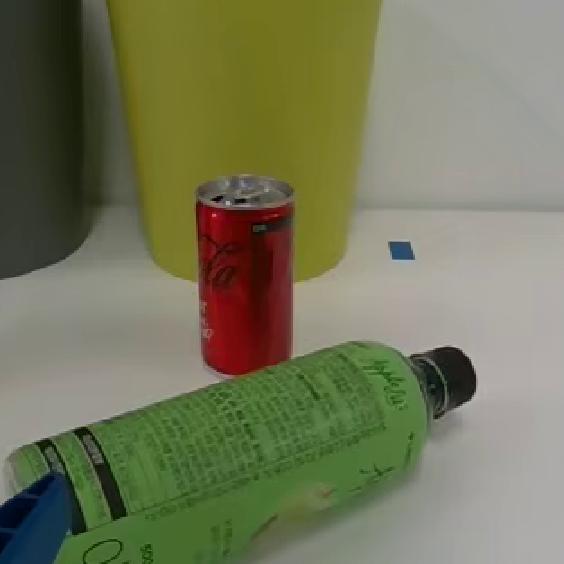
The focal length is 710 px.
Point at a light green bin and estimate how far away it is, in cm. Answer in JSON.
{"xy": [239, 94], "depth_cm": 43.5}
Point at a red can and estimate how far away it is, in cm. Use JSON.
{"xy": [243, 273], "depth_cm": 36.4}
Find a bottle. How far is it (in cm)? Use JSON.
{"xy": [243, 462], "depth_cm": 25.4}
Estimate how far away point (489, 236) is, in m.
0.616
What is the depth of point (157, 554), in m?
0.237
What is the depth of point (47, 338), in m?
0.426
